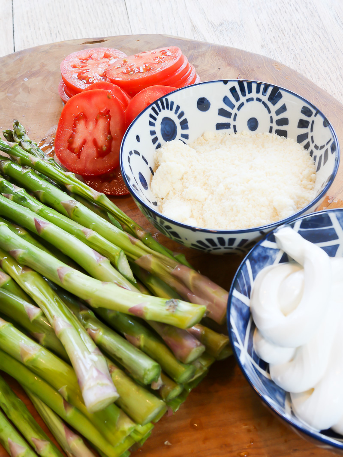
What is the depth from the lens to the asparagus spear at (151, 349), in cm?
41.8
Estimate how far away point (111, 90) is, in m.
0.536
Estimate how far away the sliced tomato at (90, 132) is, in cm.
52.6
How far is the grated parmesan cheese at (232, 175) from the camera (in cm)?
47.3
